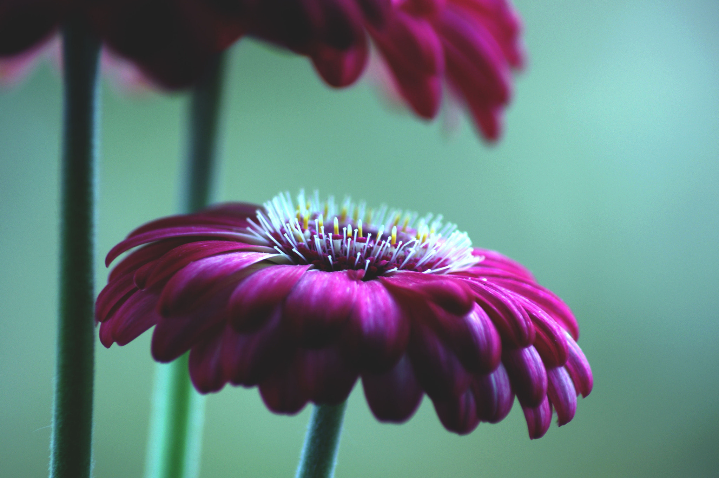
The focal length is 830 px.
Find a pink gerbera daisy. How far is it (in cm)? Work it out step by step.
Pixel: (347, 311)
Edges: (106, 260), (585, 357)
Span in the image = sqrt((585 - 106)**2 + (357 - 260)**2) = 489 px
Physical span ~ 7.4 cm
Depth = focal length * physical span / span in the image = 830 * 7.4 / 489 = 12.6 cm
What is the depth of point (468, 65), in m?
0.16
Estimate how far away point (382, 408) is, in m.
0.12
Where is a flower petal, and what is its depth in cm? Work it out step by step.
Pixel: (188, 258)
Edges: (134, 275), (274, 250)
Span in the image = sqrt((274 - 134)**2 + (275 - 250)**2) = 142 px
Physical span ~ 2.2 cm
Depth = focal length * physical span / span in the image = 830 * 2.2 / 142 = 12.9 cm
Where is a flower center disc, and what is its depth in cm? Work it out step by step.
Pixel: (362, 236)
Edges: (249, 221), (480, 258)
Span in the image = sqrt((480 - 249)**2 + (258 - 221)**2) = 234 px
Physical span ~ 4.5 cm
Depth = focal length * physical span / span in the image = 830 * 4.5 / 234 = 16.0 cm
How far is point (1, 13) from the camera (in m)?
0.12
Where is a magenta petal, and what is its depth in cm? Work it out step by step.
Pixel: (177, 234)
Edges: (111, 249), (256, 237)
Span in the image = sqrt((256 - 111)**2 + (249 - 237)**2) = 145 px
Physical span ~ 2.5 cm
Depth = focal length * physical span / span in the image = 830 * 2.5 / 145 = 14.3 cm
